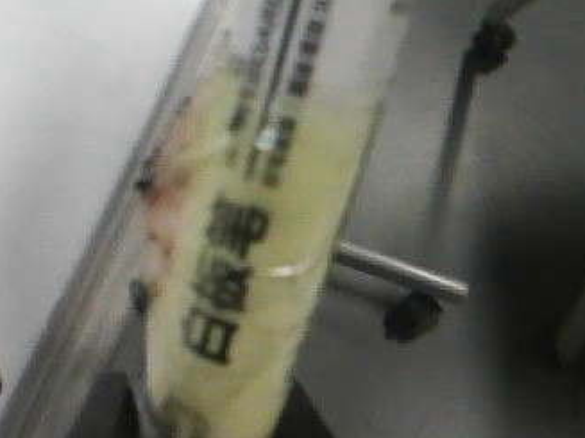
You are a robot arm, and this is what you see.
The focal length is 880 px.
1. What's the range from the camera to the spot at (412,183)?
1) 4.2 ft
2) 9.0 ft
1
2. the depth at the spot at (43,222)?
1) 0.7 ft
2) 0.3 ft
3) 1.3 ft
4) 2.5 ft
1
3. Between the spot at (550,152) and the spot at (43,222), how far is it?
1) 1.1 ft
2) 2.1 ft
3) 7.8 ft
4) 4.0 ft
4
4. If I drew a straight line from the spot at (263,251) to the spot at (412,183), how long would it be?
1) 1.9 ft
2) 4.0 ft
2
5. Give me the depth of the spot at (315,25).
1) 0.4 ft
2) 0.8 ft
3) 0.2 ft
3
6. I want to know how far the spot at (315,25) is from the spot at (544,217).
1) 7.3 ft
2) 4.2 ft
2
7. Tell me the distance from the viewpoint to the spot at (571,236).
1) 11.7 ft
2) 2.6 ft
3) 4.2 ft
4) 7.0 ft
3
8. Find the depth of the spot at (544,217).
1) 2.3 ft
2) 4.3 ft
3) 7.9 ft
2
